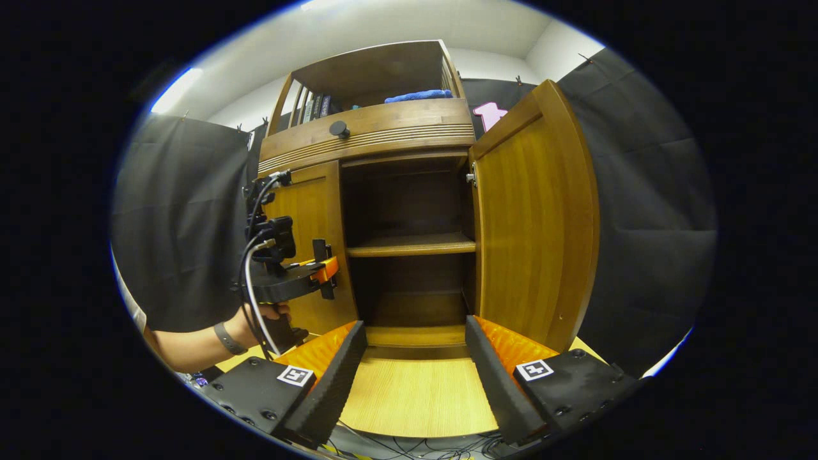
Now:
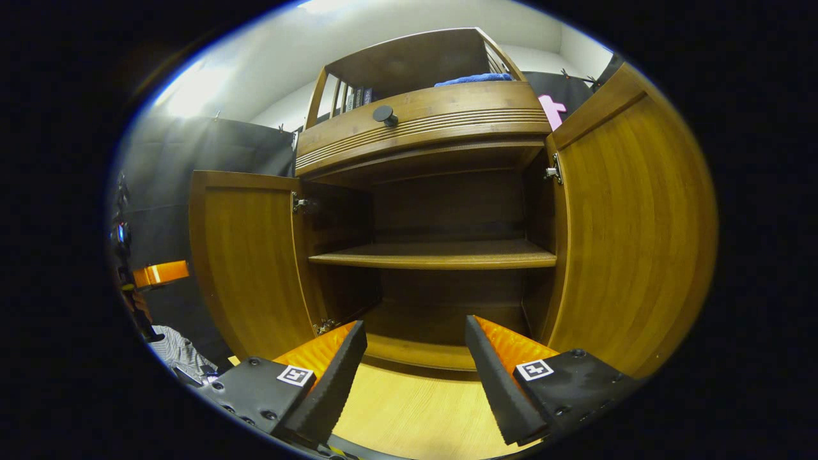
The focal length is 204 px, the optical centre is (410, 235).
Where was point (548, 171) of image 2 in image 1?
[468, 176]
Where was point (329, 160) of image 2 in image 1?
[290, 166]
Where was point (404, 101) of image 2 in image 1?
[356, 117]
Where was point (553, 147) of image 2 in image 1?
[472, 157]
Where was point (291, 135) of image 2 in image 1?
[248, 135]
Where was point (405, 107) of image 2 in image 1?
[357, 122]
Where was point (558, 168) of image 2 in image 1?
[475, 174]
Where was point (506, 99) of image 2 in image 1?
[441, 116]
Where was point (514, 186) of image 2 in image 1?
[450, 186]
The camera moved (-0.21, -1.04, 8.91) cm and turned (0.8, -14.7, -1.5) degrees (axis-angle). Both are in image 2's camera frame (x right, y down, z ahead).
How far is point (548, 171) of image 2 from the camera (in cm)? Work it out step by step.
Match in image 1: (468, 176)
Lens distortion: too large to triangulate
Depth ≈ 25.1 cm
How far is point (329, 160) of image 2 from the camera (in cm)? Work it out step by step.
Match in image 1: (290, 166)
Lens distortion: too large to triangulate
Depth ≈ 37.8 cm
